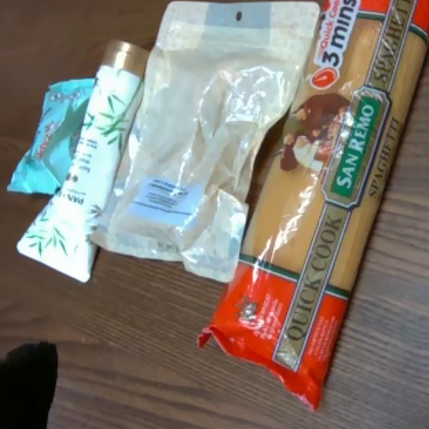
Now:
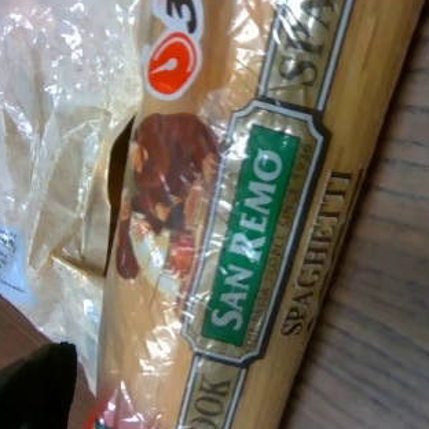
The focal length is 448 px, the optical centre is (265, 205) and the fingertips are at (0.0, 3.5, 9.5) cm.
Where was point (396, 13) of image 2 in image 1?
[414, 63]
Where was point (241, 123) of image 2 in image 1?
[357, 94]
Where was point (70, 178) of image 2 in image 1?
[231, 154]
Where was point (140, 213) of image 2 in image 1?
[303, 136]
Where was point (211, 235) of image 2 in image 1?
[340, 140]
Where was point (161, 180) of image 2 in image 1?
[317, 119]
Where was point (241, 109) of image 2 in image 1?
[357, 89]
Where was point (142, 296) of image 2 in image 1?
[299, 174]
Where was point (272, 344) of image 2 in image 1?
[364, 199]
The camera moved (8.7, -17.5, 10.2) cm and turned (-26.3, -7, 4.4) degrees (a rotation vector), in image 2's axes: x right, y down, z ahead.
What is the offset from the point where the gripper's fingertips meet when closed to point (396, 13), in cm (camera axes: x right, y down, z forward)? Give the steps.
Same point in image 1: (414, 63)
Lens distortion: small
Corrected for the turn = (414, 63) rotated by (26.3, 7, -4.4) degrees = (517, -268)
Parallax in y = -268 - 13 = -281 px
Pixels from centre = -268 - 205 = -473 px
Depth = (focal length * move down - pixels from centre * move ahead) / parallax = (448 * (-17.5) - (-473) * 10.2) / (-281) = (-7840 - (-4824.6)) / (-281) = -3015.4 / (-281) = 10.7 cm
Right of the camera = (x - centre x) * depth / focal length = (396 - 265) * 10.7 / 448 = 3.1 cm
Down from the camera = (y - centre y) * depth / focal length = (13 - 205) * 10.7 / 448 = -4.6 cm
From the fingertips = (right, down, depth) - fingertips = (3.1, -4.6, 10.7) - (0.0, 3.5, 9.5) = (3.1, -8.1, 1.2) cm
Between the fingers? no
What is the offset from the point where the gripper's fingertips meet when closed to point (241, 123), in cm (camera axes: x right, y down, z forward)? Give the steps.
Same point in image 1: (357, 94)
Lens distortion: small
Corrected for the turn = (357, 94) rotated by (26.3, 7, -4.4) degrees = (431, -198)
Parallax in y = -198 - 123 = -321 px
Pixels from centre = -198 - 205 = -403 px
Depth = (focal length * move down - pixels from centre * move ahead) / parallax = (448 * (-17.5) - (-403) * 10.2) / (-321) = (-7840 - (-4110.6)) / (-321) = -3729.4 / (-321) = 11.6 cm
Right of the camera = (x - centre x) * depth / focal length = (241 - 265) * 11.6 / 448 = -0.6 cm
Down from the camera = (y - centre y) * depth / focal length = (123 - 205) * 11.6 / 448 = -2.1 cm
From the fingertips = (right, down, depth) - fingertips = (-0.6, -2.1, 11.6) - (0.0, 3.5, 9.5) = (-0.6, -5.6, 2.1) cm
Between the fingers? no
